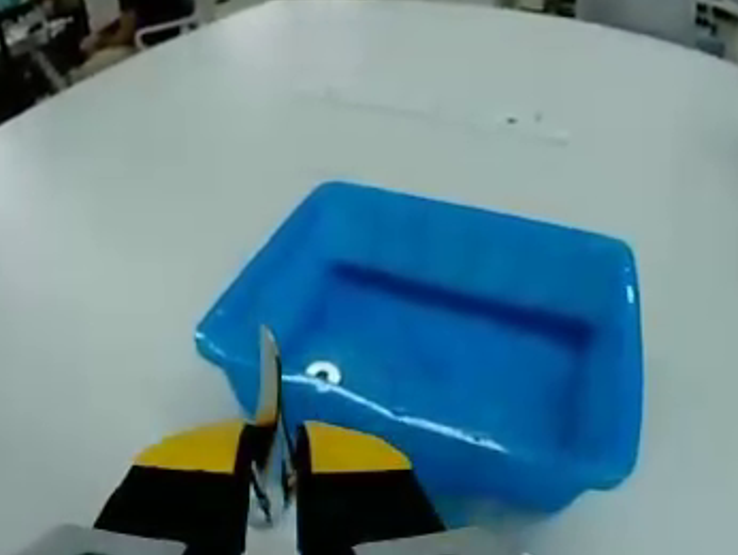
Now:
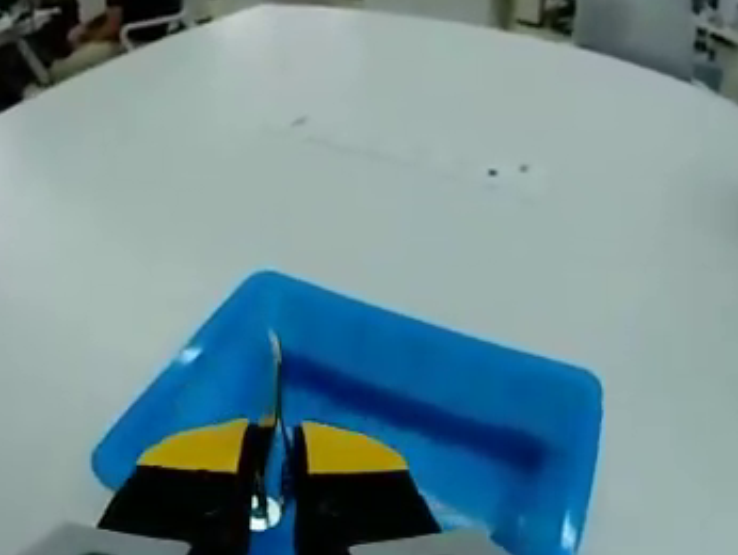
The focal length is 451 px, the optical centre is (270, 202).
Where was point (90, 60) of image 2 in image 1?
[108, 61]
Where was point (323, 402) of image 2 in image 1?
[388, 300]
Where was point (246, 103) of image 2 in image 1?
[277, 79]
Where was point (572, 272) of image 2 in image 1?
[592, 194]
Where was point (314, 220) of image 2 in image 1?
[356, 164]
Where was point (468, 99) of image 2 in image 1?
[481, 65]
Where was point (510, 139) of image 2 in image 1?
[524, 95]
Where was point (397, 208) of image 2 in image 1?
[430, 151]
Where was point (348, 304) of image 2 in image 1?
[406, 200]
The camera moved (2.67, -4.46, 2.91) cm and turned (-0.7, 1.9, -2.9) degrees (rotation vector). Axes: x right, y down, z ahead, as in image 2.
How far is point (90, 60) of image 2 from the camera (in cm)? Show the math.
In image 1: (108, 61)
Lens distortion: too large to triangulate
Estimated depth ≈ 169.4 cm
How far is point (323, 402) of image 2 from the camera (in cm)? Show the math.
In image 1: (388, 300)
Lens distortion: too large to triangulate
Estimated depth ≈ 20.3 cm
